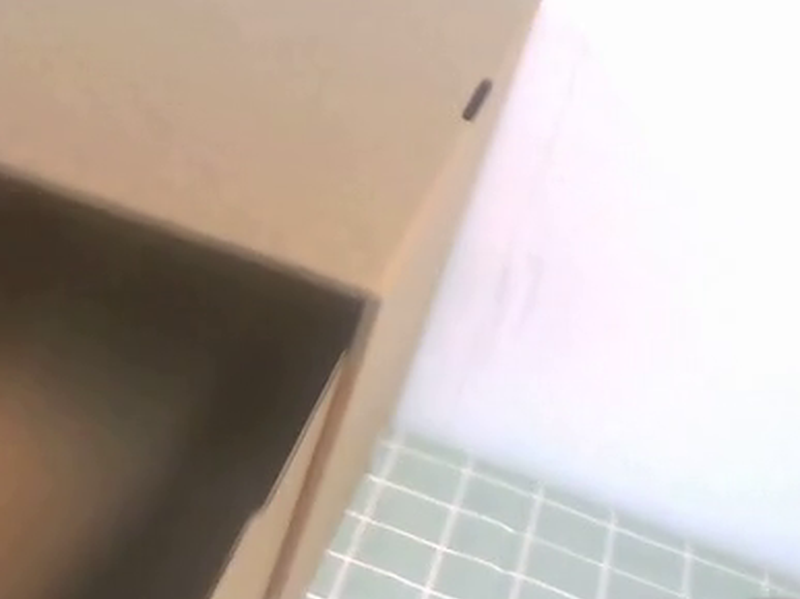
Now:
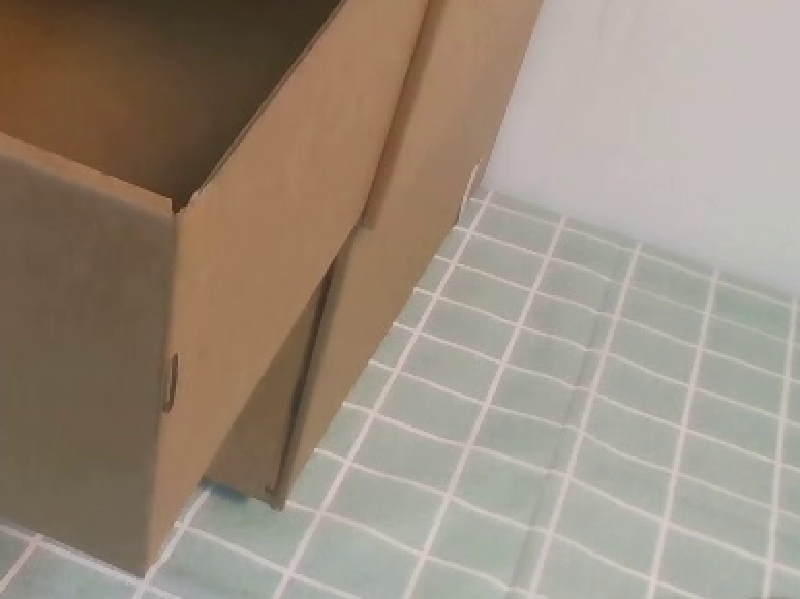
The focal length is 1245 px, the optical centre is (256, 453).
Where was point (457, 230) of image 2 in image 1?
[369, 479]
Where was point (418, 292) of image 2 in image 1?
[330, 555]
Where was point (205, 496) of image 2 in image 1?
out of view
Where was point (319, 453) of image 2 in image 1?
out of view
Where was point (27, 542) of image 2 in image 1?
out of view
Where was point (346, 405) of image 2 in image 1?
out of view
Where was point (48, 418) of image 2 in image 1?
out of view
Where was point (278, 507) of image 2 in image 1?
out of view
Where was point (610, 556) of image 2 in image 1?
out of view
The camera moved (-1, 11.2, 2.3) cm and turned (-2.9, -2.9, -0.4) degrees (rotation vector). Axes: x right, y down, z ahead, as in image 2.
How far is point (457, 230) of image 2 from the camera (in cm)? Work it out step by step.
Same point in image 1: (369, 479)
Lens distortion: small
Without the rotation = (369, 479) rotated by (2.9, 2.9, 0.4) degrees = (433, 417)
Disparity in y = 417 - 230 = 187 px
Pixels from centre = 417 - 453 = -36 px
Depth = (focal length · move down - pixels from centre · move ahead) / disparity = (1245 · 11.2 - (-36) · 2.3) / 187 = (13944 - (-82.8)) / 187 = 14026.8 / 187 = 75.0 cm
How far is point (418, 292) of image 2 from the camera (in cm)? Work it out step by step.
Same point in image 1: (330, 555)
Lens distortion: small
Without the rotation = (330, 555) rotated by (2.9, 2.9, 0.4) degrees = (393, 493)
Disparity in y = 493 - 292 = 201 px
Pixels from centre = 493 - 453 = 40 px
Depth = (focal length · move down - pixels from centre · move ahead) / disparity = (1245 · 11.2 - 40 · 2.3) / 201 = (13944 - 92) / 201 = 13852 / 201 = 68.9 cm
